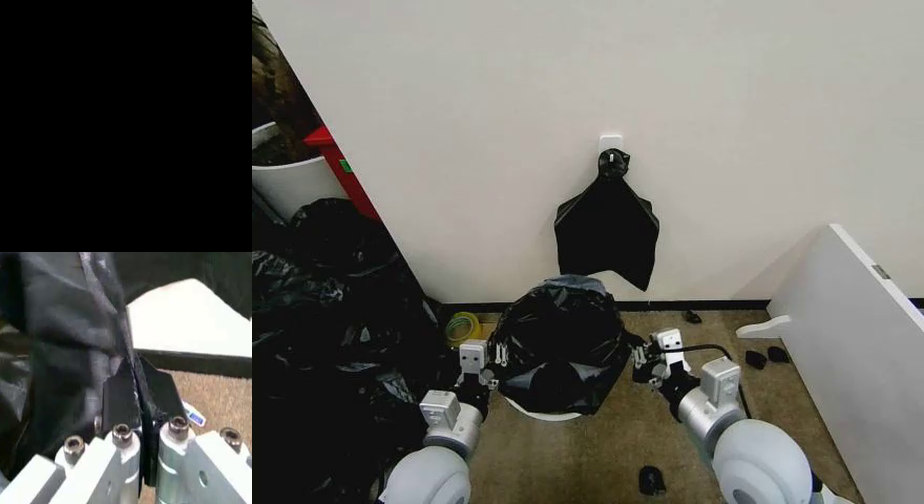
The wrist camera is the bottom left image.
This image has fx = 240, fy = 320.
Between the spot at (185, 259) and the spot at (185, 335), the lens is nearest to the spot at (185, 259).
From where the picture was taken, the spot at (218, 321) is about 522 mm away.
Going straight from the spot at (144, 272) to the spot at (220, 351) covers 247 mm.
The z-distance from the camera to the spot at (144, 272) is 455 mm.
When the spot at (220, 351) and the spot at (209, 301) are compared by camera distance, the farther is the spot at (220, 351).
